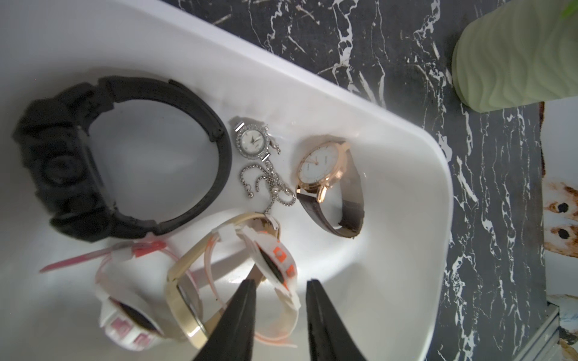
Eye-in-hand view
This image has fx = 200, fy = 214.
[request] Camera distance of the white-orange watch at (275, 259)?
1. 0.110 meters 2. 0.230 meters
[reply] 1. 0.110 meters
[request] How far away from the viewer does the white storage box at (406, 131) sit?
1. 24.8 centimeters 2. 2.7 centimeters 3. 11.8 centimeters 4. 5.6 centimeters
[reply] 3. 11.8 centimeters
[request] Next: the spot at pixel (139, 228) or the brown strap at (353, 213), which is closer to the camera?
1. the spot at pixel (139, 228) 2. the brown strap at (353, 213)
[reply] 1. the spot at pixel (139, 228)
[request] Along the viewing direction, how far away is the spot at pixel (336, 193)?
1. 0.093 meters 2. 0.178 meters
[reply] 2. 0.178 meters
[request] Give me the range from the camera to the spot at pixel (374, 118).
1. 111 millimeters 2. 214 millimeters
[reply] 1. 111 millimeters
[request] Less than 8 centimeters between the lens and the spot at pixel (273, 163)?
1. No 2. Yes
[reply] 1. No
